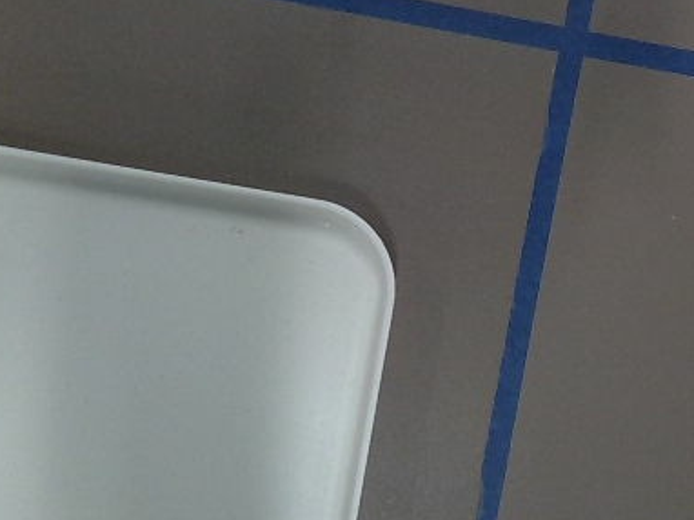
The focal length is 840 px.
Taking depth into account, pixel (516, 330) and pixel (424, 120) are 3.7 inches apart.
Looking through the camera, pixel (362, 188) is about 13.3 inches away.
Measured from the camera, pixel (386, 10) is 13.0 inches away.
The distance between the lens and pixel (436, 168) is 13.2 inches.
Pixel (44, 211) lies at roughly 13.3 inches from the camera.
